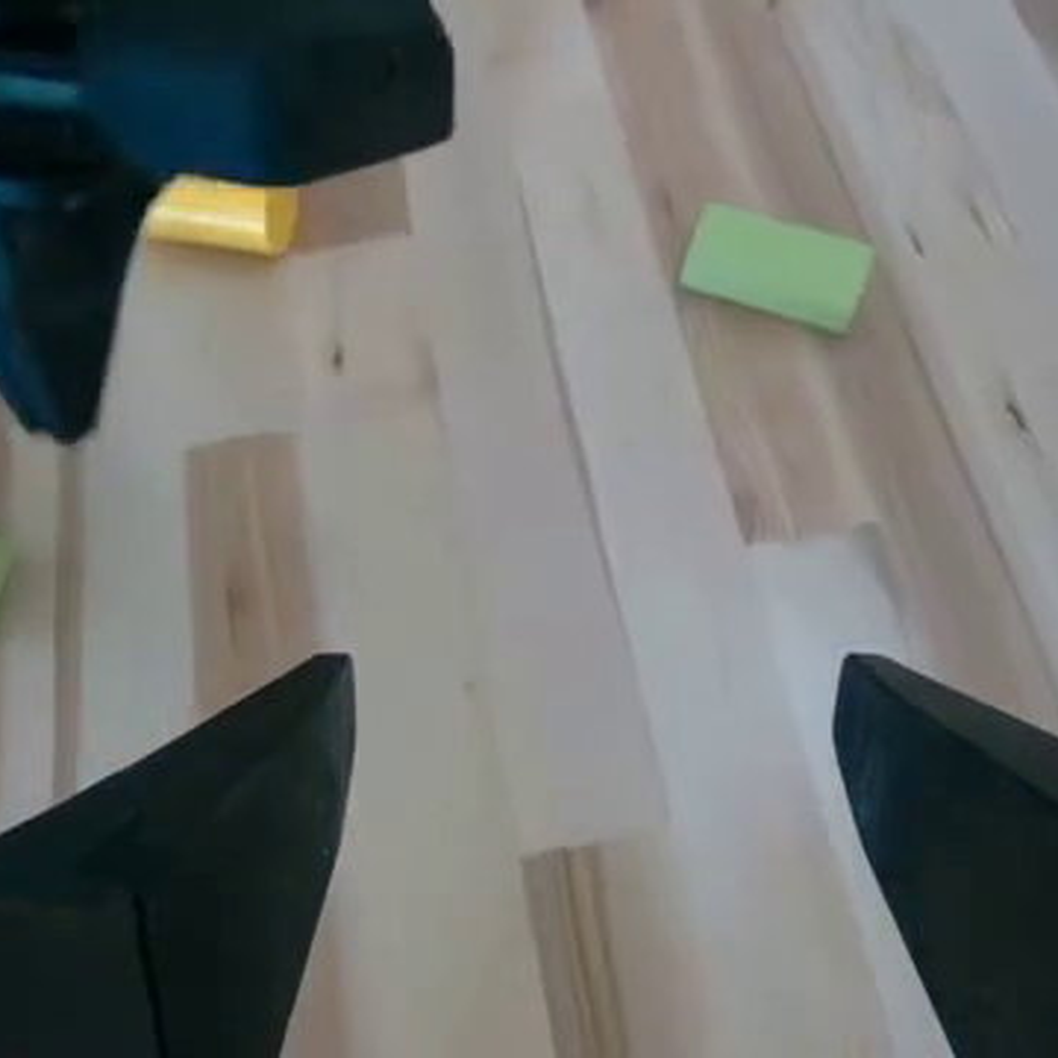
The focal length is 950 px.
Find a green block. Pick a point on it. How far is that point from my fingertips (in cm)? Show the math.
Where the fingertips would meet: at (607, 699), depth ≈ 10.9 cm
Green block: at (774, 265), depth ≈ 33.0 cm
Ahead = object depth − fingertip depth = 33.0 − 10.9 = 22.1 cm
Right of the fingertips ≈ 7.9 cm
Down from the fingertips ≈ -11.3 cm
Distance = √(ahead² + right² + down²) = √(22.1² + 7.9² + (-11.3)²) = 26.0 cm
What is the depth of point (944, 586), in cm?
29.7
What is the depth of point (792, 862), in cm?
26.6
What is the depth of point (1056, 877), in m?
0.069
